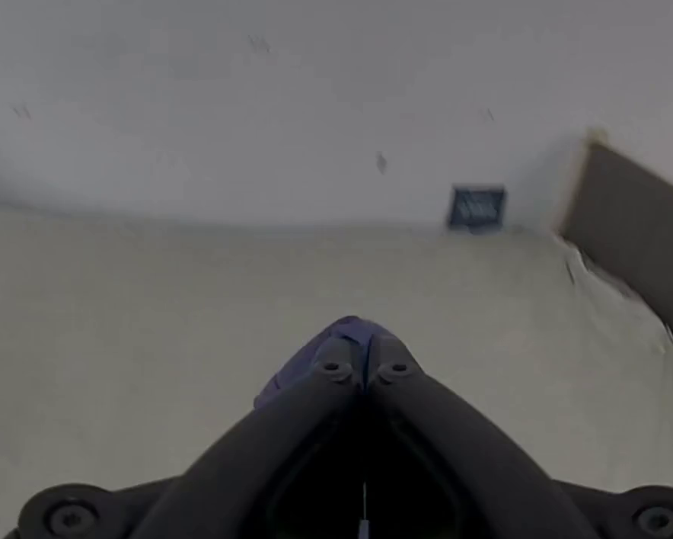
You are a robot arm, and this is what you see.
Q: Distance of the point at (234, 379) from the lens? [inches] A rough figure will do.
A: 25
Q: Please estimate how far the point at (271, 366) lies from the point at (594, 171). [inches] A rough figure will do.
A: 38
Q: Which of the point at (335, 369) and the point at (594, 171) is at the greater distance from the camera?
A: point at (594, 171)
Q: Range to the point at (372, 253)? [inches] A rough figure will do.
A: 38
